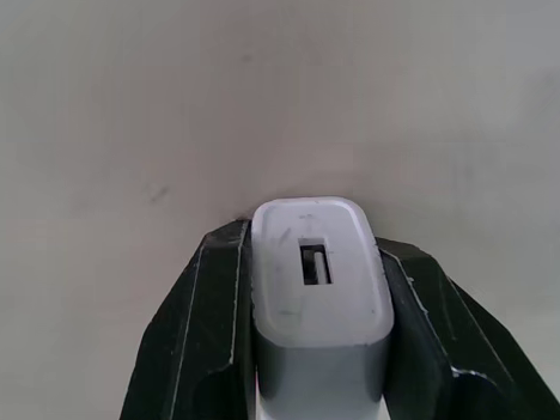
Straight-line distance, the white charger at (318, 282) to point (457, 79): 0.05 metres.
The camera is separated from the white charger at (318, 282) by 0.08 metres.
Point (381, 195) sits 0.11 metres from the camera.
From the viewpoint of this photo, point (165, 104) is 0.09 metres away.
From the viewpoint of this photo, point (493, 322) is 0.07 metres away.
Point (54, 207) has a depth from the camera of 0.10 metres.
